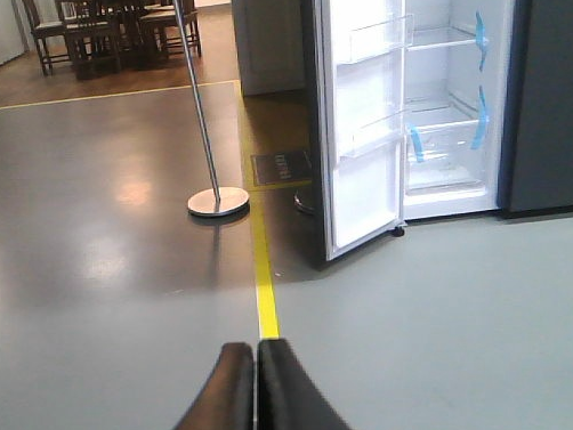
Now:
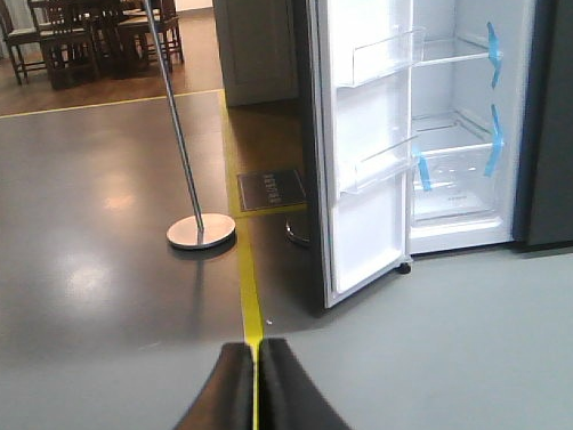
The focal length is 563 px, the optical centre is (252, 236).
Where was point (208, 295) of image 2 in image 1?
[223, 254]
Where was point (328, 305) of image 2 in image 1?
[328, 258]
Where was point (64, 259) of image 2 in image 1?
[92, 226]
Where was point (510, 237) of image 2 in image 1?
[495, 205]
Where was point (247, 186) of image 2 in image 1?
[260, 164]
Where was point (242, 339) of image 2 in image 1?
[253, 287]
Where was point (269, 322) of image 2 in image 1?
[278, 274]
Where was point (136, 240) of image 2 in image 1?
[158, 209]
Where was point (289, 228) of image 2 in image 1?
[297, 199]
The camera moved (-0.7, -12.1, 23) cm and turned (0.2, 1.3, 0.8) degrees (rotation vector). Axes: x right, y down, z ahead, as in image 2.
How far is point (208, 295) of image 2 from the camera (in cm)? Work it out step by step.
Match in image 1: (223, 254)
Lens distortion: small
With the camera's turn undone = (223, 254) rotated by (-0.2, -1.3, -0.8) degrees = (210, 256)
Shift in y = 256 - 295 = -39 px
Pixels from centre = 256 - 236 = 20 px
Depth = (focal length * move down - pixels from centre * move ahead) / shift = (563 * (-12.1) - 20 * 23) / (-39) = (-6812.3 - 460) / (-39) = -7272.3 / (-39) = 186.5 cm
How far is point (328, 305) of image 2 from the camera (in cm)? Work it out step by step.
Match in image 1: (328, 258)
Lens distortion: small
With the camera's turn undone = (328, 258) rotated by (-0.2, -1.3, -0.8) degrees = (315, 259)
Shift in y = 259 - 305 = -46 px
Pixels from centre = 259 - 236 = 23 px
Depth = (focal length * move down - pixels from centre * move ahead) / shift = (563 * (-12.1) - 23 * 23) / (-46) = (-6812.3 - 529) / (-46) = -7341.3 / (-46) = 159.6 cm
